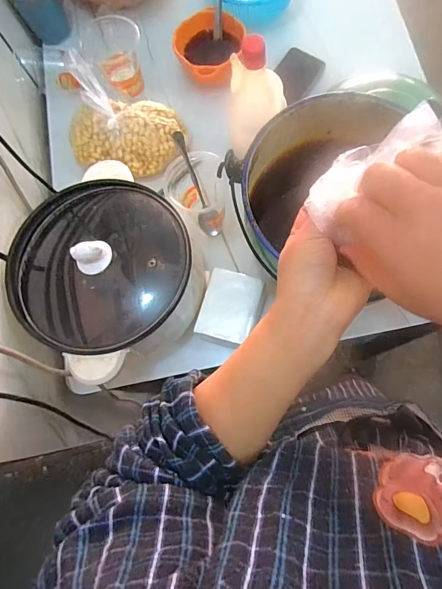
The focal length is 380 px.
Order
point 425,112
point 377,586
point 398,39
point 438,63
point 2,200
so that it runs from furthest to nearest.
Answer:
point 438,63, point 398,39, point 2,200, point 425,112, point 377,586

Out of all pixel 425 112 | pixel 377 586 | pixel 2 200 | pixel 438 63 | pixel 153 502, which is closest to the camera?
pixel 377 586

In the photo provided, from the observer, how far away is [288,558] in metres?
0.179

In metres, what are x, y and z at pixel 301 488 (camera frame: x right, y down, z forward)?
(0.050, 0.120, 0.229)

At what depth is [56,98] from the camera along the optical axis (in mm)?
735

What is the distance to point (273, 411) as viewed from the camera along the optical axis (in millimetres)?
277

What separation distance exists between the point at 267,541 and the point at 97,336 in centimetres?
41.1

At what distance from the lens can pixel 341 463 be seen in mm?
257

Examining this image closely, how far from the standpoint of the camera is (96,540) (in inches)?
8.92

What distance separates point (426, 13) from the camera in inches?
74.37

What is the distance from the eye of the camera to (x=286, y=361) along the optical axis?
267 millimetres

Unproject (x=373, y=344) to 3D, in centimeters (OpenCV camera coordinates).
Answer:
(52.0, 17.1, 123.2)

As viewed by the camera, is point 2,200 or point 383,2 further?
point 383,2

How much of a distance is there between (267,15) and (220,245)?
53.9 centimetres

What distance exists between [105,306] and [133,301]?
0.129ft

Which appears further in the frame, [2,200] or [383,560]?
[2,200]

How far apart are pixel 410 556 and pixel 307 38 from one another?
2.923ft

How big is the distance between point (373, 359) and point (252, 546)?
3.844ft

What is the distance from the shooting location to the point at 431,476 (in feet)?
0.754

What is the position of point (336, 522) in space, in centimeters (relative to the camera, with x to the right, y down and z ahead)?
(6.5, 12.6, 20.3)

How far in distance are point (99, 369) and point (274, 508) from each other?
323mm

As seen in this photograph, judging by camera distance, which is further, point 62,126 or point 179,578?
point 62,126

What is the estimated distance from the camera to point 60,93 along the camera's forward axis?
28.80 inches
